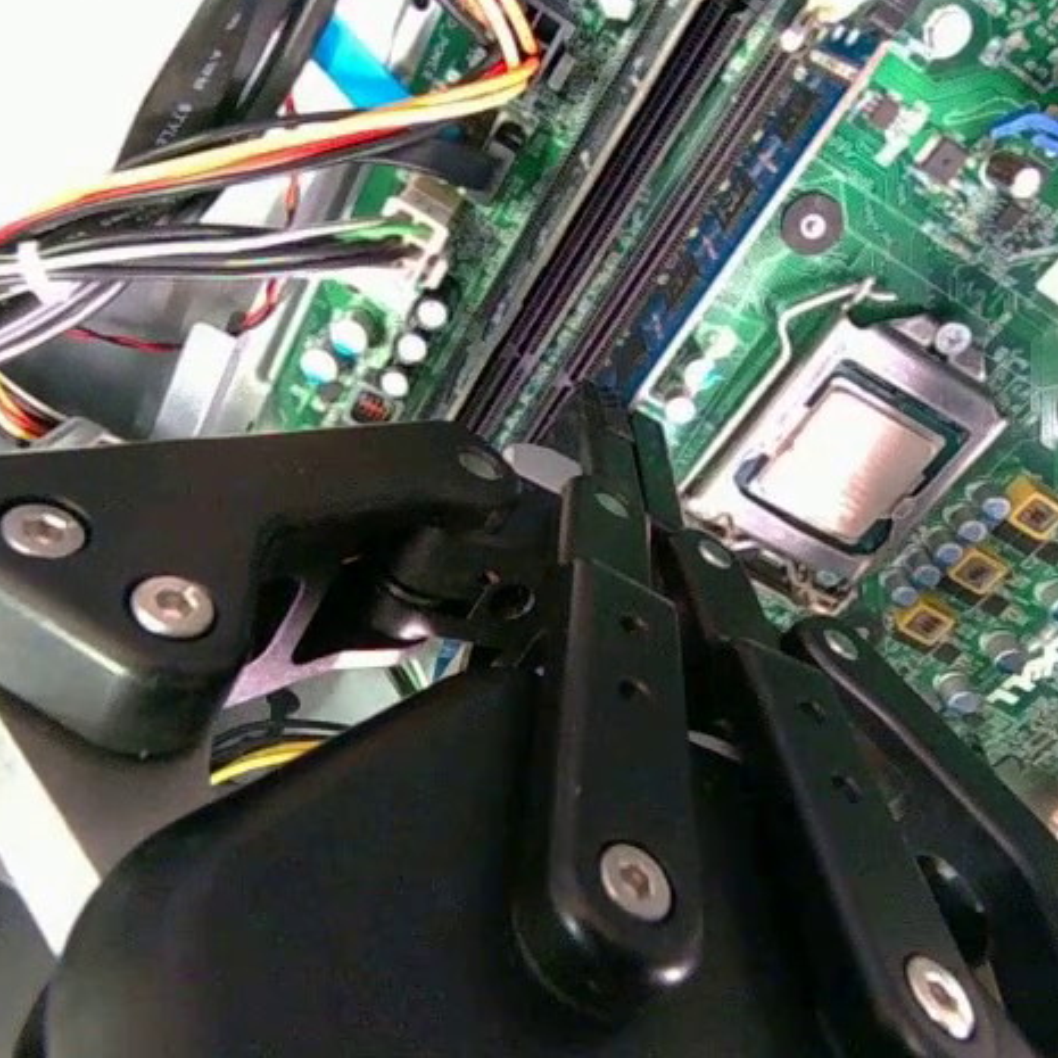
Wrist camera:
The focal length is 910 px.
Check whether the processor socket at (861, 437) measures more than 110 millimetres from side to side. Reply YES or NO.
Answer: NO
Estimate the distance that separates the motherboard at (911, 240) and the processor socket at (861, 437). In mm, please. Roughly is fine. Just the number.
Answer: 42
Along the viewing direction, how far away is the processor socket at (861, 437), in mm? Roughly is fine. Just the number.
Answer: 195
